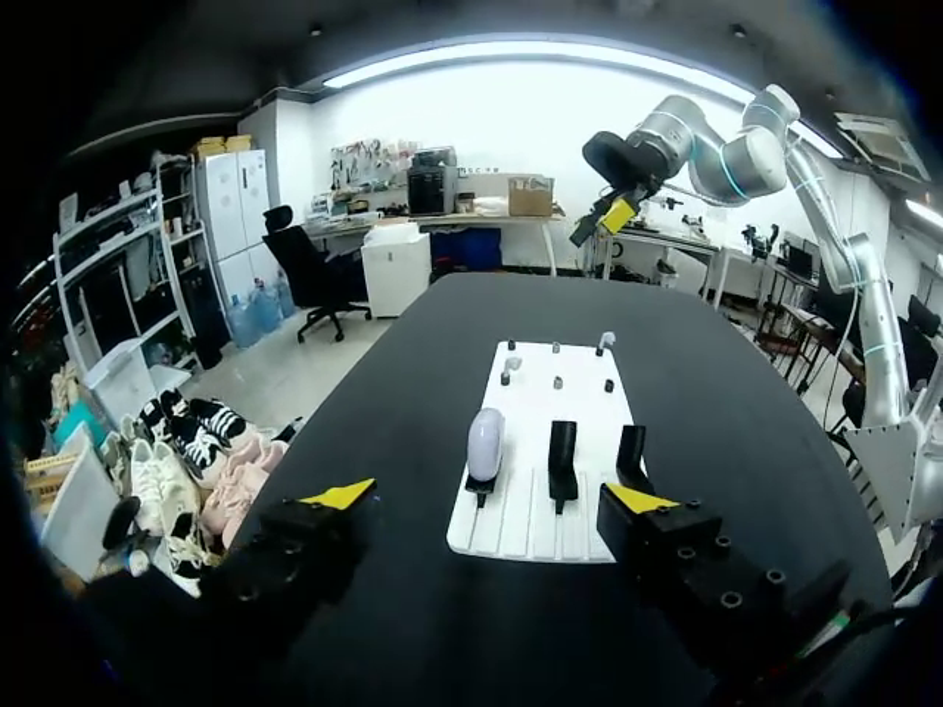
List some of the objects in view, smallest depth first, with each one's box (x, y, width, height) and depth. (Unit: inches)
- light purple oval object: [467, 408, 38, 74], 8.3 in
- white plastic board: [446, 342, 188, 221], 13.9 in
- pink sneaker: [256, 440, 33, 33], 18.2 in
- black office chair: [262, 206, 111, 137], 76.1 in
- blue water bottle: [227, 295, 34, 54], 81.8 in
- white cabinet: [361, 234, 71, 83], 84.6 in
- cardboard box: [508, 177, 46, 40], 84.8 in
- blue water bottle: [250, 278, 31, 56], 88.1 in
- blue water bottle: [276, 271, 20, 49], 100.1 in

